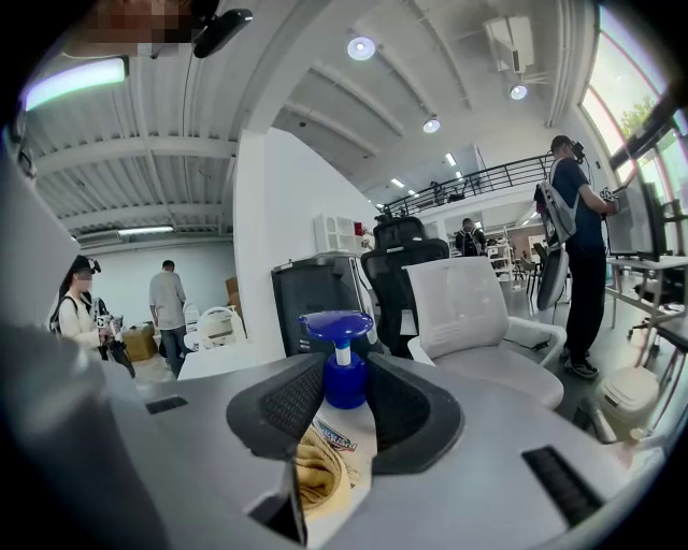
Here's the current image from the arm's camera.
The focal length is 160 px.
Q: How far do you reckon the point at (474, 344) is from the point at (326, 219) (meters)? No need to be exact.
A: about 2.4m
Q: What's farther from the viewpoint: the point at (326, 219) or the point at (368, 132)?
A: the point at (368, 132)
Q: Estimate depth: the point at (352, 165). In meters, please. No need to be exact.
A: about 5.8m
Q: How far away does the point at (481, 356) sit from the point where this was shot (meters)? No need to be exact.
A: about 0.6m
